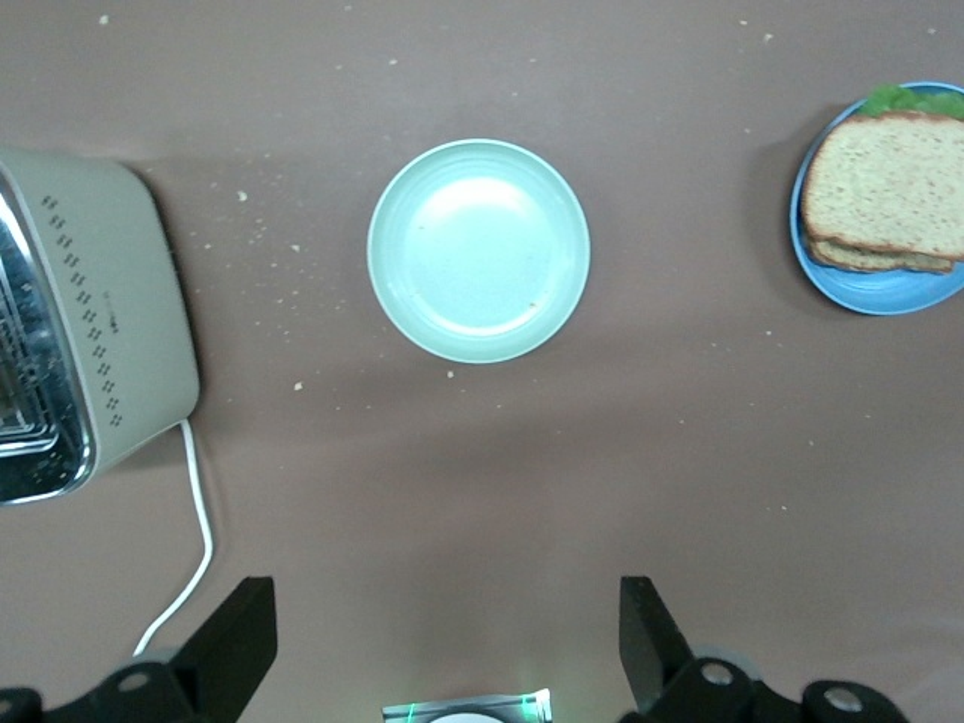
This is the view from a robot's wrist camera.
Seen from the hand camera, aiming at the toaster calls for a shift up.
Along the tool axis, the toaster sits beyond the tool tip by 26 centimetres.
Seen from the hand camera, aiming at the blue plate at pixel (476,232) calls for a shift up.
Measured along the approach axis, the fingertips are short of the blue plate at pixel (476,232) by 39 centimetres.
The toaster is positioned to the gripper's left.
